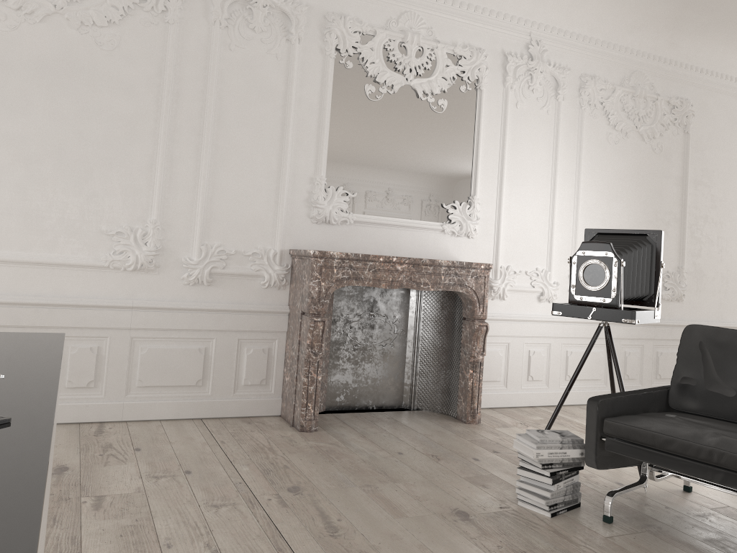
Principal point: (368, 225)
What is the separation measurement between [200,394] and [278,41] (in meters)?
2.65

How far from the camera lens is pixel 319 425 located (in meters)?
4.55

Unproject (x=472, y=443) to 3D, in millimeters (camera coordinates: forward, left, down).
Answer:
(4345, -710, 1490)

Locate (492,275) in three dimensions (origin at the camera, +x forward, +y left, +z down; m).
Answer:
(5.55, -1.08, 0.43)

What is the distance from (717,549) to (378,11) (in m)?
4.20

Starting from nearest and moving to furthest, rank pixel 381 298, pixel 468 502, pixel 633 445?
pixel 633 445
pixel 468 502
pixel 381 298

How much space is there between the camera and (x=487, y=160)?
556 centimetres

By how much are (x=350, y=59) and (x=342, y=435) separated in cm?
284

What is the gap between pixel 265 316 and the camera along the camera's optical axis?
4.68 metres

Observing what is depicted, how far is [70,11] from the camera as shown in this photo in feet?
13.8

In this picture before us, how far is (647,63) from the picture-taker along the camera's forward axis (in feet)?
20.9

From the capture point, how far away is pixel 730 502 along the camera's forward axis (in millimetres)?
3539

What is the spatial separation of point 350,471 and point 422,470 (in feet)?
1.40

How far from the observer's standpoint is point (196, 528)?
2.72 meters

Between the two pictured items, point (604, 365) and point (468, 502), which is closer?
point (468, 502)

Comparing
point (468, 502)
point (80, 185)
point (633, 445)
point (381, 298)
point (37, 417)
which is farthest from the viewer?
point (381, 298)

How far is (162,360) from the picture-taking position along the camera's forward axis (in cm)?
438

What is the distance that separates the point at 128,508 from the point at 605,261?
9.47ft

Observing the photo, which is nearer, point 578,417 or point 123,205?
point 123,205

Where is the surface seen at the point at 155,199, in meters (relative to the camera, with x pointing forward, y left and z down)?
(4.39, 1.47, -0.18)

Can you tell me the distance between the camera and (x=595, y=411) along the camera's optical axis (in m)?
3.17

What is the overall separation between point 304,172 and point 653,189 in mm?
3688

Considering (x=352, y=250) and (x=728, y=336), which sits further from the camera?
(x=352, y=250)
